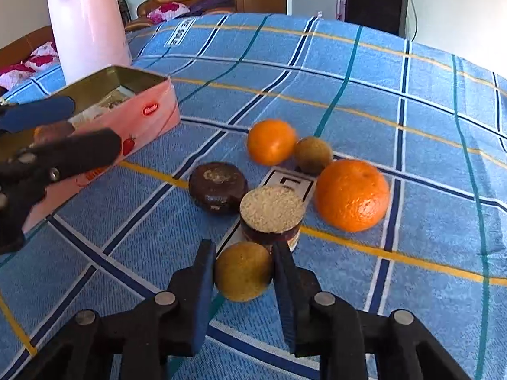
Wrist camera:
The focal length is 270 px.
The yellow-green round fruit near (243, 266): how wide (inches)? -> ~0.9 inches
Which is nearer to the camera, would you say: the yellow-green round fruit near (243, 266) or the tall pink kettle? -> the yellow-green round fruit
